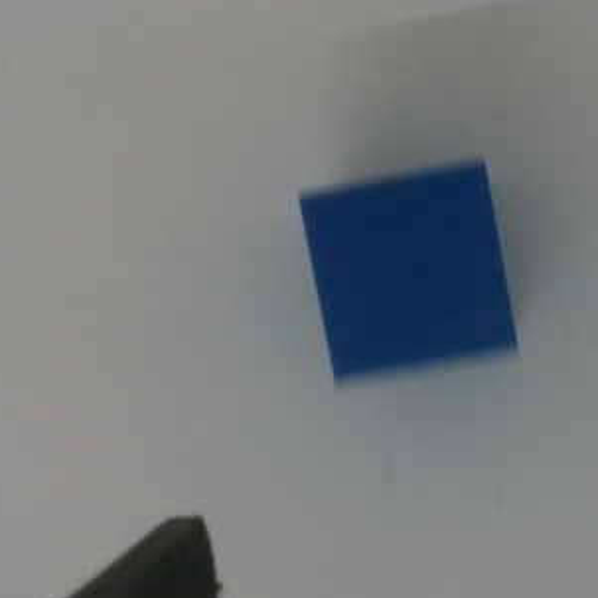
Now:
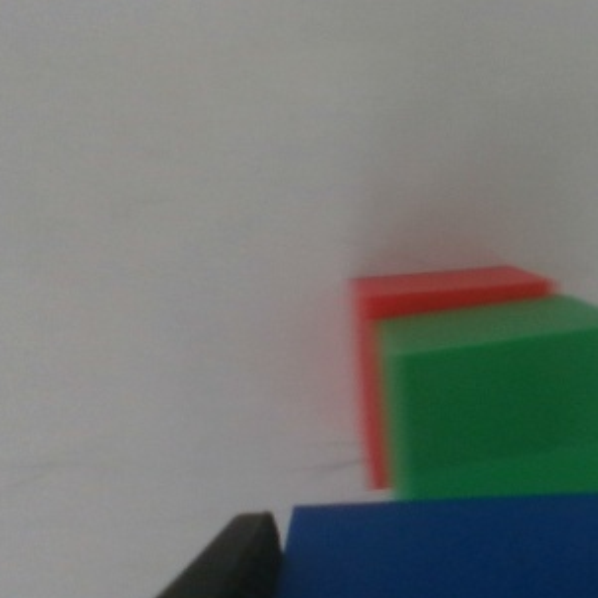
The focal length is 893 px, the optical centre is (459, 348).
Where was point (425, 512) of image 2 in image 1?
moved
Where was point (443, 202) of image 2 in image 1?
out of view
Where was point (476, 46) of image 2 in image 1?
out of view
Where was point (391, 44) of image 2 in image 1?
out of view
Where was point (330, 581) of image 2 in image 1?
on the gripper
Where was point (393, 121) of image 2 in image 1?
out of view
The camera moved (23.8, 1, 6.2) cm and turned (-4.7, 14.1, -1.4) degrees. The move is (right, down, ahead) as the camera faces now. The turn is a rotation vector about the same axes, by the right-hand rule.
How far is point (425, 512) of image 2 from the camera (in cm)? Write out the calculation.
Match in image 1: it moved, so can't triangulate
Depth by eye ≈ 12.6 cm
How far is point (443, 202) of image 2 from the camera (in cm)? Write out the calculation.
Match in image 1: out of view, so can't triangulate
Depth by eye ≈ 27.3 cm
